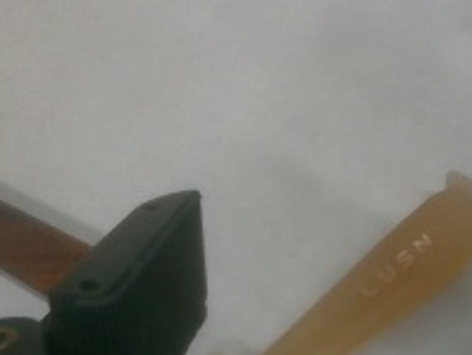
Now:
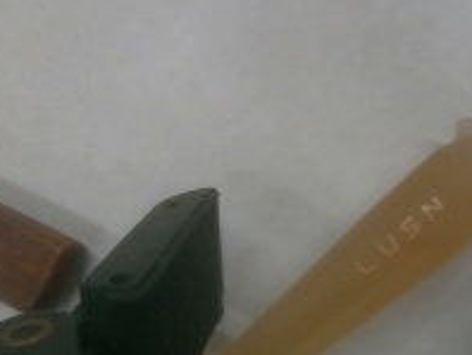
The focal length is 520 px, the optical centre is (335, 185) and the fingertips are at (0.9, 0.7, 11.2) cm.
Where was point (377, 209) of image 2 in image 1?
[380, 245]
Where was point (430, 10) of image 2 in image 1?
[427, 84]
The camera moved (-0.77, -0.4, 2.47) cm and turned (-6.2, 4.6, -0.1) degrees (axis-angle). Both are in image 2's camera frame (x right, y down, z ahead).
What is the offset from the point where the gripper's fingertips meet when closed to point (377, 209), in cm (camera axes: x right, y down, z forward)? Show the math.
Match in image 1: (380, 245)
Lens distortion: small
Corrected for the turn = (380, 245) rotated by (6.2, -4.6, 0.1) degrees = (338, 188)
Disparity in x = 338 - 377 = -39 px
Pixels from centre = 338 - 335 = 3 px
Depth = (focal length * move right - pixels from centre * move ahead) / disparity = (520 * (-0.77) - 3 * 2.47) / (-39) = (-400.4 - 7.41) / (-39) = -407.81 / (-39) = 10.5 cm
Right of the camera = (x - centre x) * depth / focal length = (377 - 335) * 10.5 / 520 = 0.8 cm
Down from the camera = (y - centre y) * depth / focal length = (209 - 185) * 10.5 / 520 = 0.5 cm
From the fingertips = (right, down, depth) - fingertips = (0.8, 0.5, 10.5) - (0.9, 0.7, 11.2) = (-0.1, -0.2, -0.7) cm
Would the fingertips close on that exact spot? yes
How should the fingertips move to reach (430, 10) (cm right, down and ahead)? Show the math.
Match in image 1: (427, 84)
Lens distortion: small
Corrected for the turn = (427, 84) rotated by (6.2, -4.6, 0.1) degrees = (387, 26)
Disparity in x = 387 - 430 = -43 px
Pixels from centre = 387 - 335 = 52 px
Depth = (focal length * move right - pixels from centre * move ahead) / disparity = (520 * (-0.77) - 52 * 2.47) / (-43) = (-400.4 - 128.44) / (-43) = -528.84 / (-43) = 12.3 cm
Right of the camera = (x - centre x) * depth / focal length = (430 - 335) * 12.3 / 520 = 2.2 cm
Down from the camera = (y - centre y) * depth / focal length = (10 - 185) * 12.3 / 520 = -4.1 cm
From the fingertips = (right, down, depth) - fingertips = (2.2, -4.1, 12.3) - (0.9, 0.7, 11.2) = (1.3, -4.8, 1.1) cm
Would the fingertips close on that exact spot? no
